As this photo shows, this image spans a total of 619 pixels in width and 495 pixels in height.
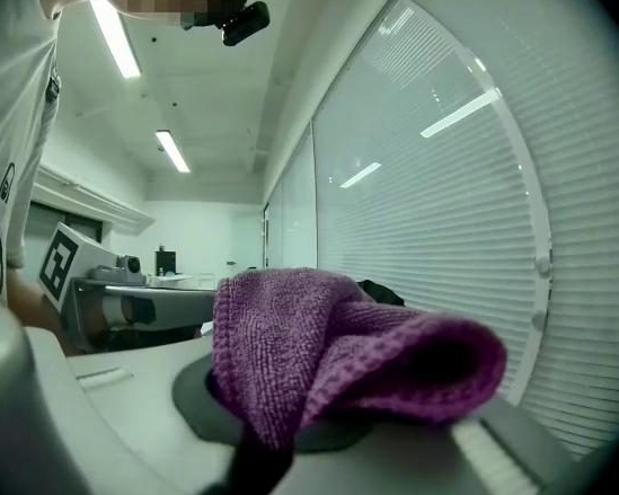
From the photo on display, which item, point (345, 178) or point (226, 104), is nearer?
point (345, 178)

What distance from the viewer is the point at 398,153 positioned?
570 mm

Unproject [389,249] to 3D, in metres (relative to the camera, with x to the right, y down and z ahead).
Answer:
(0.313, 0.011, 0.646)

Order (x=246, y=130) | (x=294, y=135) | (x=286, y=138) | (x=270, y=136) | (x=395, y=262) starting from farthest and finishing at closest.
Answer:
(x=270, y=136) > (x=246, y=130) > (x=286, y=138) > (x=294, y=135) > (x=395, y=262)

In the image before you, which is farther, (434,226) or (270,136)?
(270,136)

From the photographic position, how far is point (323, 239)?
1.170m

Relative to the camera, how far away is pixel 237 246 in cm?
391.7

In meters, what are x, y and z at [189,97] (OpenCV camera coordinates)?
(-1.654, -2.160, 1.559)

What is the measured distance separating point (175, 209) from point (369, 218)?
4.474 metres

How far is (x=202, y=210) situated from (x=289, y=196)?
9.553 ft

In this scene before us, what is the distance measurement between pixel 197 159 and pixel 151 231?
6.978 feet

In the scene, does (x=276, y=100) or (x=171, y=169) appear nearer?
(x=276, y=100)

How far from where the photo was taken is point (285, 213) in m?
2.108

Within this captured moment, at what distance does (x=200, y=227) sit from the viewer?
3.600m

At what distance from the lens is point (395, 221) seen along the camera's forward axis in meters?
0.617

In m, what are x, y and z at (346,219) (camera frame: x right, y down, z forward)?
(0.203, -0.152, 0.916)

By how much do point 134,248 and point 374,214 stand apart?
5034 mm

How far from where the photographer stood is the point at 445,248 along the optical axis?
1.441ft

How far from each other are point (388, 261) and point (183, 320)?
682 millimetres

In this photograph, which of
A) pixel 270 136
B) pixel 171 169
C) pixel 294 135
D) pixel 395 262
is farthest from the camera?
pixel 171 169

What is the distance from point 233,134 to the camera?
2600 mm

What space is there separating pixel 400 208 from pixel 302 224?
1037 millimetres

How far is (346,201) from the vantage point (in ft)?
2.983
